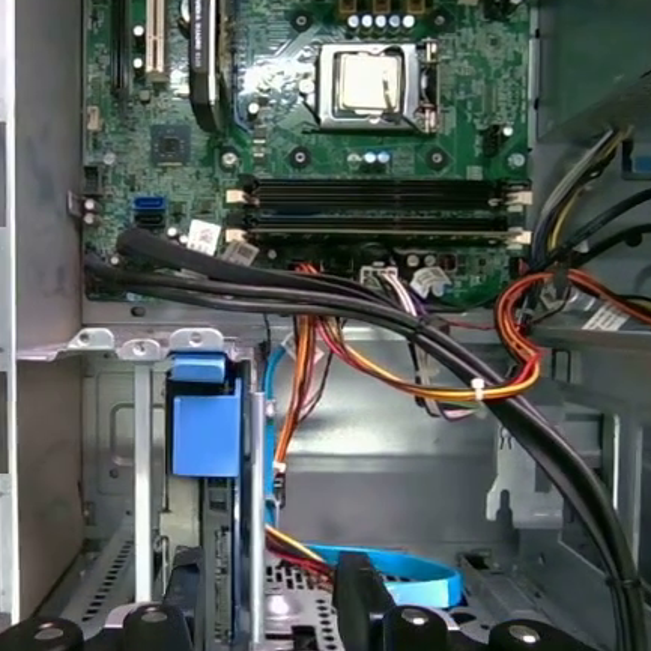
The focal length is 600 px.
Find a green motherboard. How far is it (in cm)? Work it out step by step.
Pixel: (149, 149)
Edge pixels: (84, 112), (528, 112)
Size in pixels = 528 − 84 = 444 px
True size ≈ 24.4 cm
Distance from the camera = focal length × true size / size in pixels = 600 × 24.4 / 444 = 33.0 cm
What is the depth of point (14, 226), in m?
0.182
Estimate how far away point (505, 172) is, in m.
0.324
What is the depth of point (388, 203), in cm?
31.7
